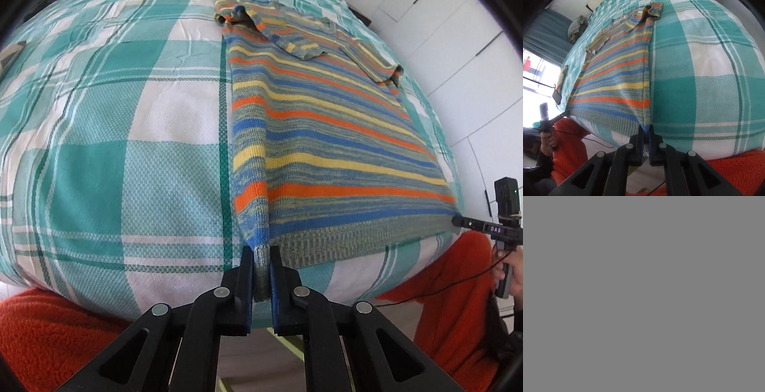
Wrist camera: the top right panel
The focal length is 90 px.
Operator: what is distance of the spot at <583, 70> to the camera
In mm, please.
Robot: About 310 mm from the camera.
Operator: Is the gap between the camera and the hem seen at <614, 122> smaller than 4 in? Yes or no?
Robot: no
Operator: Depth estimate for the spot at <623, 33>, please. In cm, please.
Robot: Estimated at 25.4 cm.
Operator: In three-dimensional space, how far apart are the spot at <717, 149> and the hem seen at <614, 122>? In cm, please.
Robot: Approximately 20.0 cm.
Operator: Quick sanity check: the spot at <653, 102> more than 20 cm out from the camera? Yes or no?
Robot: no
